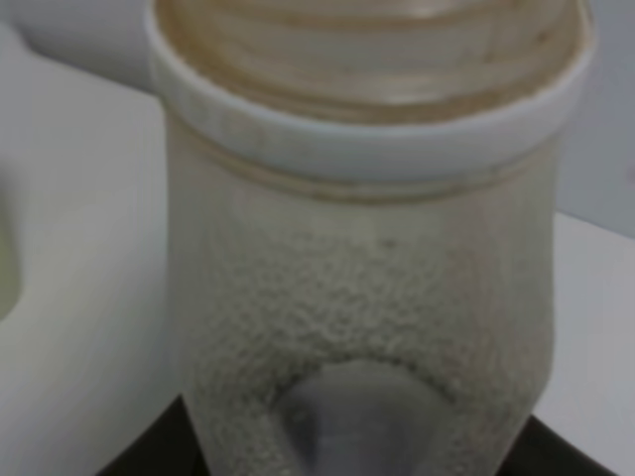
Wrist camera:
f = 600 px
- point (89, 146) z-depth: 41.6 cm
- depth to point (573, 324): 32.3 cm
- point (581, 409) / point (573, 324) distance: 5.1 cm
